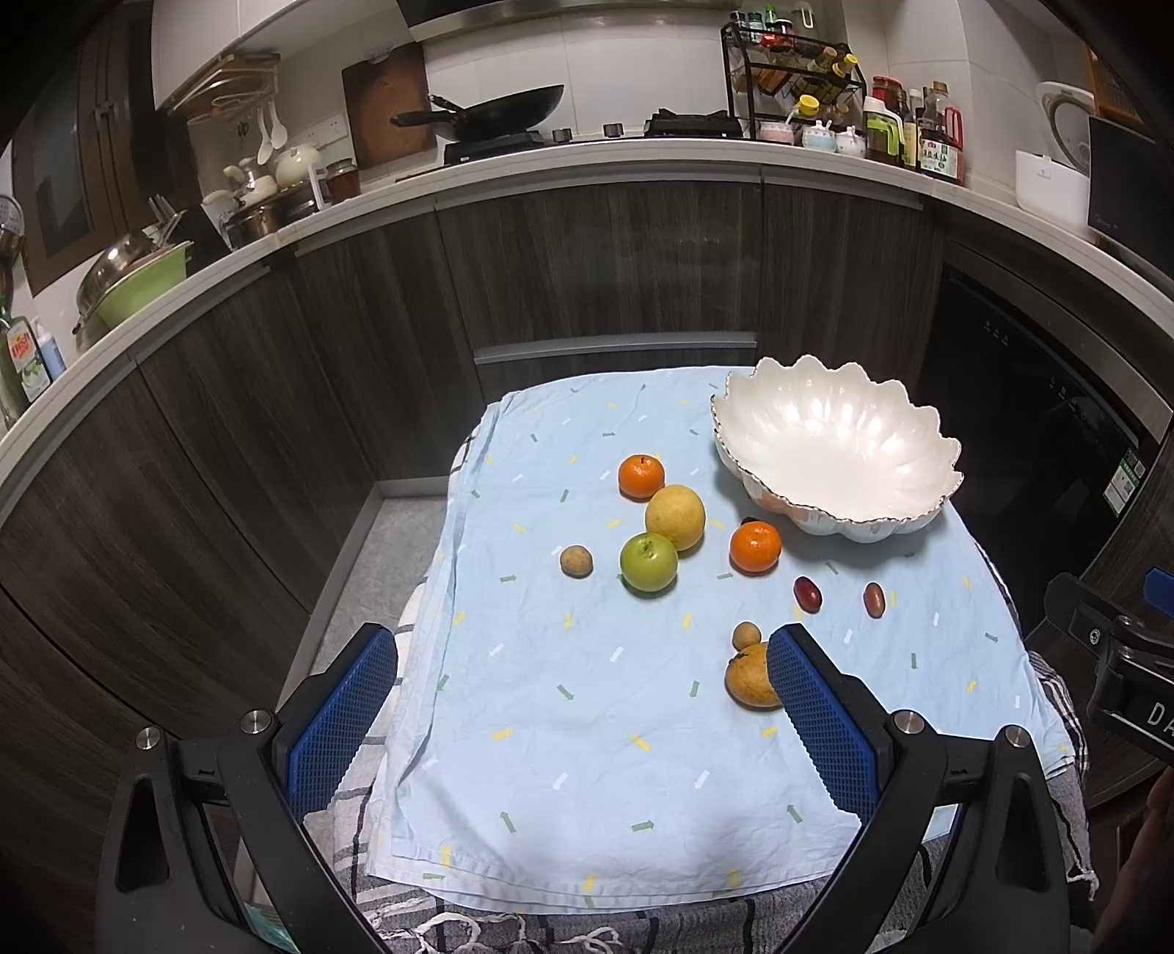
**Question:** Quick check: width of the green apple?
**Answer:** 4.7 cm

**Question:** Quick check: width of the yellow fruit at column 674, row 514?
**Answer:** 5.4 cm

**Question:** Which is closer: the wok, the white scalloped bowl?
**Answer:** the white scalloped bowl

